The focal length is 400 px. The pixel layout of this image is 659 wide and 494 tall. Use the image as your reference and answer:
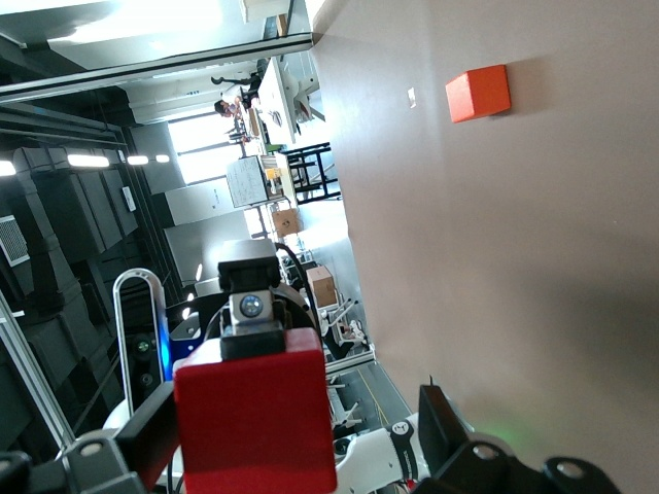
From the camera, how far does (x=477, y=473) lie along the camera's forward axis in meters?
0.096

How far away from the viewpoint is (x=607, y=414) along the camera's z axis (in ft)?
1.378

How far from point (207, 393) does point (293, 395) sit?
2.8 centimetres

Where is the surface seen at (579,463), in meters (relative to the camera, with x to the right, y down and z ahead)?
(0.061, 0.053, 0.097)

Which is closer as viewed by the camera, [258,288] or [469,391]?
[258,288]

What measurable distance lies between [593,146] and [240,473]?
0.382 meters

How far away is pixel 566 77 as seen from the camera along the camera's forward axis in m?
0.360

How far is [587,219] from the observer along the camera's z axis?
0.379 m

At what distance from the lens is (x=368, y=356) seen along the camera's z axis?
1.524 meters

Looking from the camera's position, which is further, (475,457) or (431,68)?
(431,68)

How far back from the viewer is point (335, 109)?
3.817ft

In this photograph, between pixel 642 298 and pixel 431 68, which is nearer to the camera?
pixel 642 298

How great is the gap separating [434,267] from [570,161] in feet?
1.320

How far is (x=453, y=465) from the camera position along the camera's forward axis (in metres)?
0.101

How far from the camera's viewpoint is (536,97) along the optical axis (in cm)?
40.1

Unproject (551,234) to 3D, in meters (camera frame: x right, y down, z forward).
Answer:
(0.239, -0.016, 0.432)

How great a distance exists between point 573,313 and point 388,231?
568mm

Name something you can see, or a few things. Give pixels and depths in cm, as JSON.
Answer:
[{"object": "small deep-red cube", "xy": [255, 418], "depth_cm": 13.2}]
